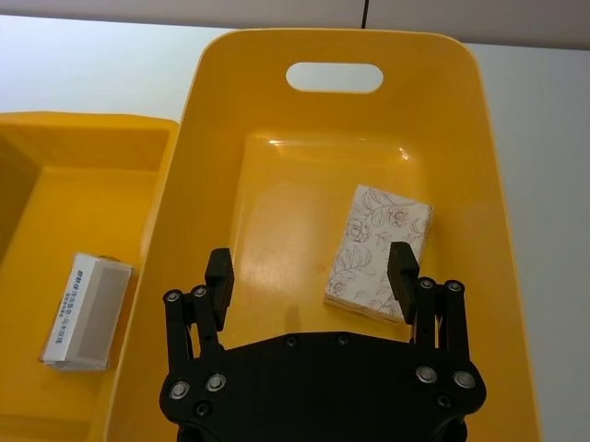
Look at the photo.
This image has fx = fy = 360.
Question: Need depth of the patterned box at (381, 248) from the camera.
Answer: ~289 millimeters

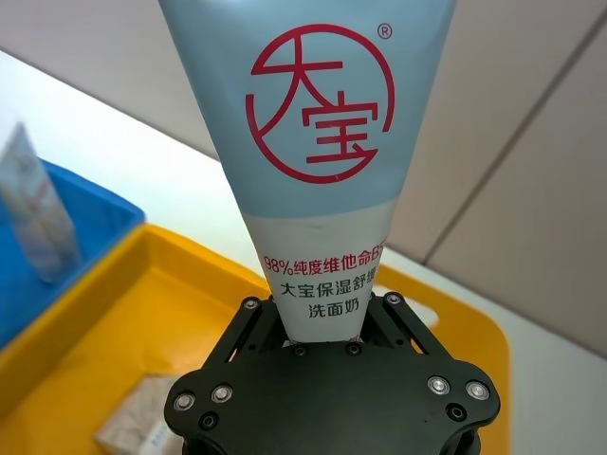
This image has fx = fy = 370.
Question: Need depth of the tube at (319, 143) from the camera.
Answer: ~83 millimeters

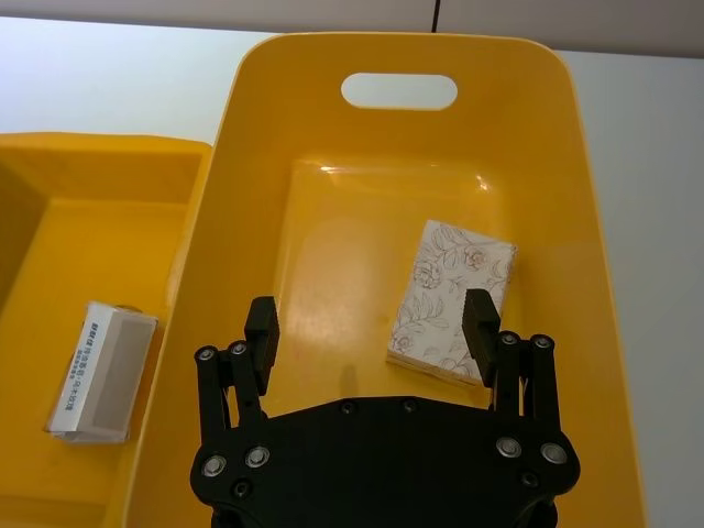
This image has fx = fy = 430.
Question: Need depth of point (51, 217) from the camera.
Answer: ~351 millimeters

